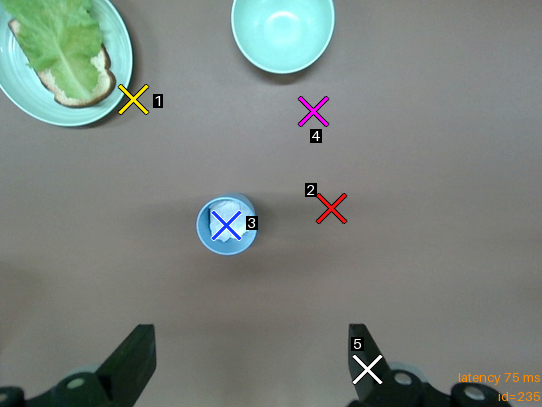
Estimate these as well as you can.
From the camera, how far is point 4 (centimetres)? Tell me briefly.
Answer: About 50.2cm from the camera.
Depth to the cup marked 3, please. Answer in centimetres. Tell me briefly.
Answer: Looks like 48.4cm.
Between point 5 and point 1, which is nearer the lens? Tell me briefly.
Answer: point 5
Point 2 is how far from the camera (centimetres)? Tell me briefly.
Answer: Depth: 53.4cm.
